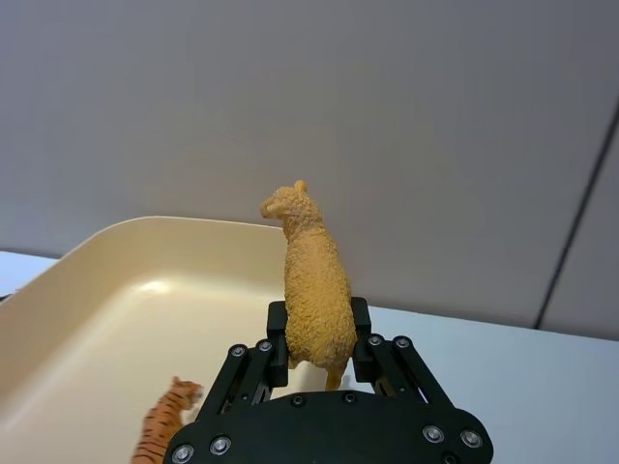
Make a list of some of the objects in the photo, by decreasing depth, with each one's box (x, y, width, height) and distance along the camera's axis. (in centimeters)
beige plastic bin: [0, 218, 285, 246], 35.2 cm
orange toy tiger: [131, 377, 71, 87], 24.2 cm

